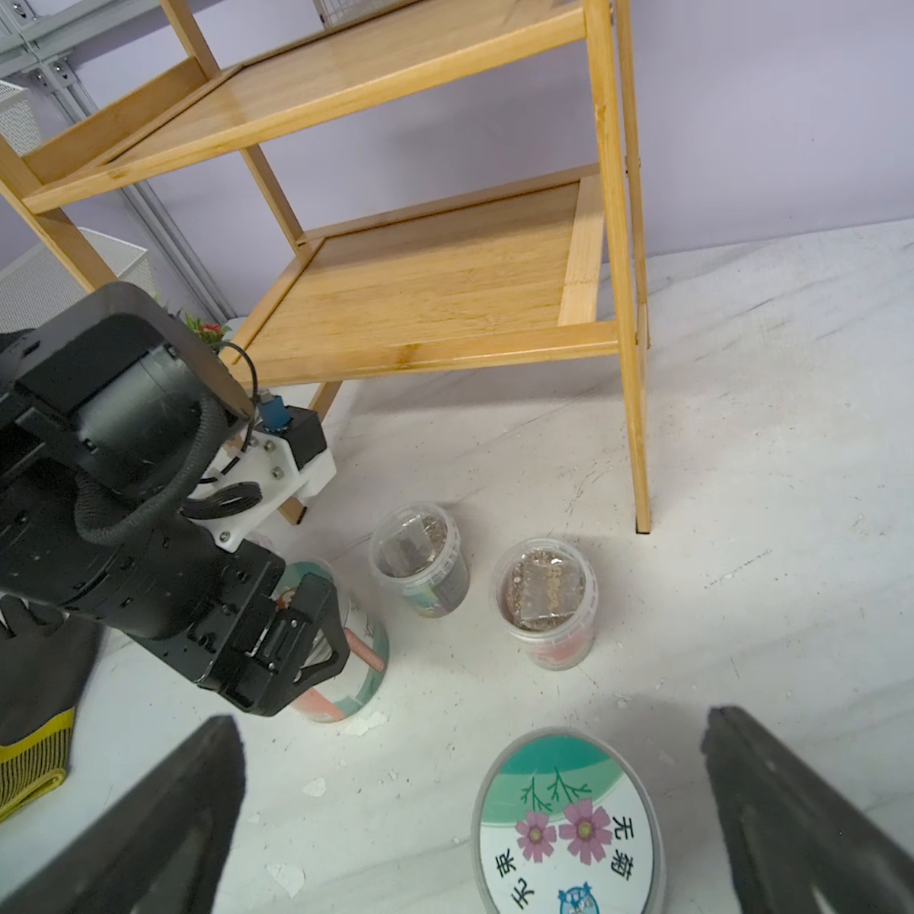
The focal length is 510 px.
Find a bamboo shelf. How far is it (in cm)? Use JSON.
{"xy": [419, 291], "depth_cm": 39.7}
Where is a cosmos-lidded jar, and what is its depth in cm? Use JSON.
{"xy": [571, 824], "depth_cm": 22.7}
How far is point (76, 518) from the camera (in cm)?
19.3
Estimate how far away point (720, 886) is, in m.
0.265
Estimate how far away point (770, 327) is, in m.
0.503
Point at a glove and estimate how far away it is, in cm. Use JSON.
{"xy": [15, 714], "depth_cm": 46.1}
